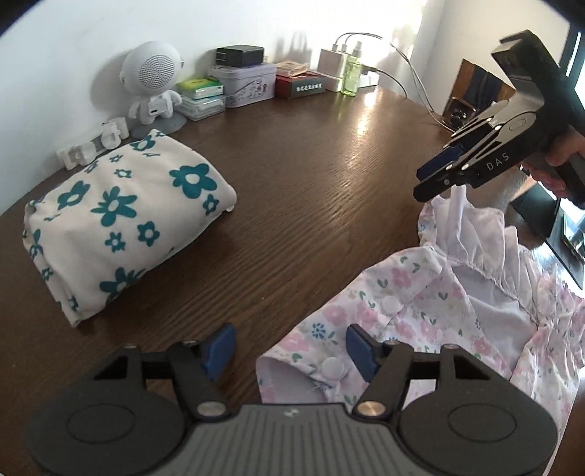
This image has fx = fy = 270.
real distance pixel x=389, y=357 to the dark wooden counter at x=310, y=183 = 212 mm
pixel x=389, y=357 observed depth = 85 mm
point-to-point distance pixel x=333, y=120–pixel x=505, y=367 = 387 mm
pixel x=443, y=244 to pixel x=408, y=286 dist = 68 mm
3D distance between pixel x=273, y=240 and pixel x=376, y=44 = 791 mm
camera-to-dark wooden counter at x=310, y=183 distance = 263 mm
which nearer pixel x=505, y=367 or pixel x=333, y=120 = pixel x=505, y=367
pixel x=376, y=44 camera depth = 590 mm
